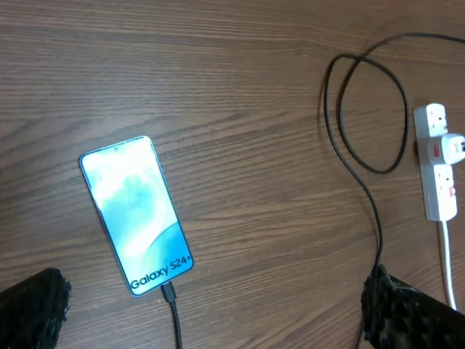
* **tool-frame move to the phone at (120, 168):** 0.102 m left, then 0.064 m down, then 0.224 m forward
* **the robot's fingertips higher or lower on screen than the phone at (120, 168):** lower
